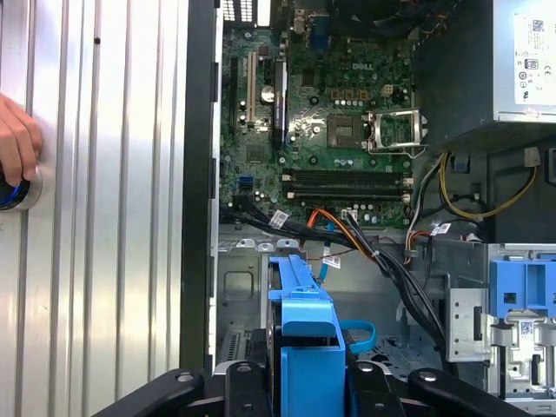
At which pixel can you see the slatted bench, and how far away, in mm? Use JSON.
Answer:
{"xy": [105, 218], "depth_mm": 427}

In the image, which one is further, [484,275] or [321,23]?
[321,23]

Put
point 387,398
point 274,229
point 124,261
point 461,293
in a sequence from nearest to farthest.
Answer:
point 387,398 < point 461,293 < point 274,229 < point 124,261

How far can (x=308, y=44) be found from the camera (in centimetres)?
42.8

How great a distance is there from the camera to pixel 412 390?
4.38 inches

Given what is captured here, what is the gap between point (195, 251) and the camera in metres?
0.260

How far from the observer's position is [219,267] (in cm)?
43.0

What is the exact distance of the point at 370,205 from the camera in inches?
16.50

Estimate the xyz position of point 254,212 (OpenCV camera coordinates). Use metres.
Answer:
(-0.024, -0.001, 0.362)

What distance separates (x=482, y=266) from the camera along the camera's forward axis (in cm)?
29.4

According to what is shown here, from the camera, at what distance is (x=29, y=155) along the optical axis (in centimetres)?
39.8

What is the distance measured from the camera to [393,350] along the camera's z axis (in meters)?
0.415

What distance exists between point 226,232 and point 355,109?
0.731 feet

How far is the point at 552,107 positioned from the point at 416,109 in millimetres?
139

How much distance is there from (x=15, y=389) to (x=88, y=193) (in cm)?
25.2

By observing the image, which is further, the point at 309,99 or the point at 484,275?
the point at 309,99

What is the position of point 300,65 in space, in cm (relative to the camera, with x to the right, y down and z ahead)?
(3.0, -18.6, 43.0)

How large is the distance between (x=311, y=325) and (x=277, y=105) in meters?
0.282
